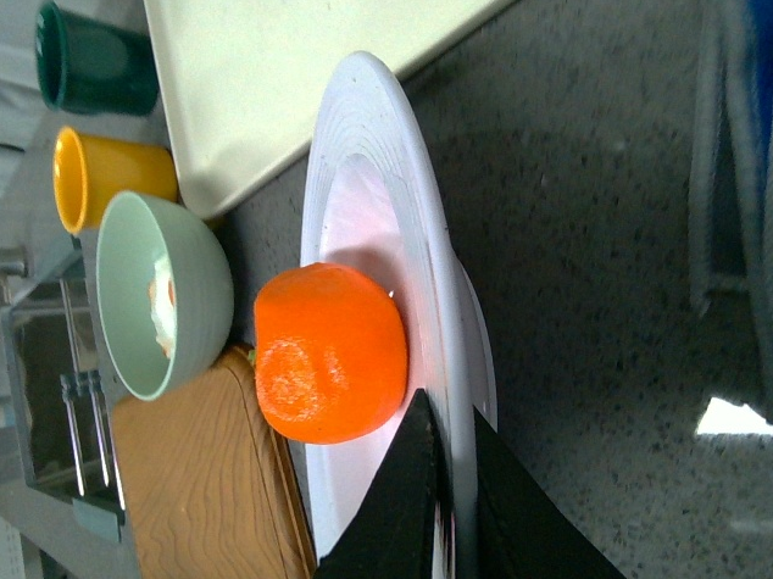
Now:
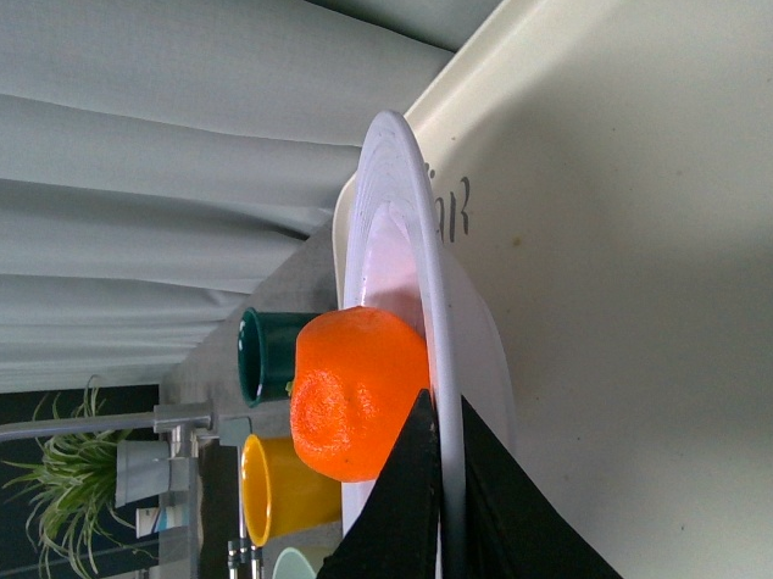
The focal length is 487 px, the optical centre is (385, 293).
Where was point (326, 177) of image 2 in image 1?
out of view
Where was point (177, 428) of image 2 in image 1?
out of view
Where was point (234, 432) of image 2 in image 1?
[53, 250]
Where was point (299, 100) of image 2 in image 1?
out of view
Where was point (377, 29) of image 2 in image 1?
out of view
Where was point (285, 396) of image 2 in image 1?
[97, 90]
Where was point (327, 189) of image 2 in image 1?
out of view
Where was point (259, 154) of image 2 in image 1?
out of view
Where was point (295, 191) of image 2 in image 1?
out of view
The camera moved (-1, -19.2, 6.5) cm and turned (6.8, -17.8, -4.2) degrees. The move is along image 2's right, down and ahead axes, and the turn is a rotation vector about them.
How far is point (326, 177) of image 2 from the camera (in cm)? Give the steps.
Match in image 1: out of view, so can't triangulate
Estimated depth ≈ 34.5 cm
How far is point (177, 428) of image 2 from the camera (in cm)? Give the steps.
Match in image 1: out of view, so can't triangulate
Estimated depth ≈ 79.3 cm
